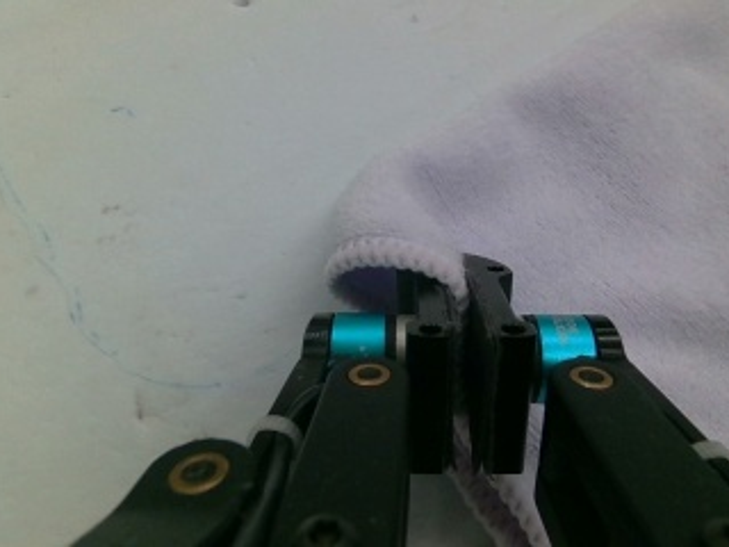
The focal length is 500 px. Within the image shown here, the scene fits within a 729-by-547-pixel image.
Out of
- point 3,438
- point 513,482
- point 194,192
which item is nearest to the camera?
point 513,482

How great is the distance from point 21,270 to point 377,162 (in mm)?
90

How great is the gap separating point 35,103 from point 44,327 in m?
0.074

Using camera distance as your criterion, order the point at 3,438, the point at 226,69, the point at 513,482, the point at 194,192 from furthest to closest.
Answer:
the point at 226,69 > the point at 194,192 > the point at 3,438 > the point at 513,482

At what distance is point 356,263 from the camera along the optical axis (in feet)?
0.309

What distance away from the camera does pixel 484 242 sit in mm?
109

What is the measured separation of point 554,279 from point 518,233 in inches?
0.57

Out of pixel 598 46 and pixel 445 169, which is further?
pixel 598 46

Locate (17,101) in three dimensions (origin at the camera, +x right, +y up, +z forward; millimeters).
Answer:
(-102, 51, 152)

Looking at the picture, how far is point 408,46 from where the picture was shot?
0.519 ft

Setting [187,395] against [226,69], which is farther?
[226,69]

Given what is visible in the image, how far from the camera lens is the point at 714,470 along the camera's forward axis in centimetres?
5.6

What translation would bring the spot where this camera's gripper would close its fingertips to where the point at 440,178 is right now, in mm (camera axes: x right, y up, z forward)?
(0, 30, 5)

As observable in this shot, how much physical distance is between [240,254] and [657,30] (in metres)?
0.144

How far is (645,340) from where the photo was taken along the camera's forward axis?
0.093 metres

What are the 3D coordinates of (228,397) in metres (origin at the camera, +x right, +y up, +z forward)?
(-0.029, -0.027, 0.109)

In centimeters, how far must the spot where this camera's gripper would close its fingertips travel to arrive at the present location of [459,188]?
2.9

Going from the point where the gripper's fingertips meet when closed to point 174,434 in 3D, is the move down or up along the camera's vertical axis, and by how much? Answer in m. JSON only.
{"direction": "down", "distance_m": 0.026}

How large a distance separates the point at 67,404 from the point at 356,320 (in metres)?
0.069

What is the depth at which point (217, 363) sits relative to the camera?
0.113 metres

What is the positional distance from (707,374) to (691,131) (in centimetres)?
7.2

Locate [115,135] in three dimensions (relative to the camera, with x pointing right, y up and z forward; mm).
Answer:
(-70, 39, 145)

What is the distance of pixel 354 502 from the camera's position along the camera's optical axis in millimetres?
51

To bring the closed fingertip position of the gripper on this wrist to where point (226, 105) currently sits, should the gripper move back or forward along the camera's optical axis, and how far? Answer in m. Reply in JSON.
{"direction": "forward", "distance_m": 0.036}

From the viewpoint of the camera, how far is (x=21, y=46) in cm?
16.4

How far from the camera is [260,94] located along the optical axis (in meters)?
0.150
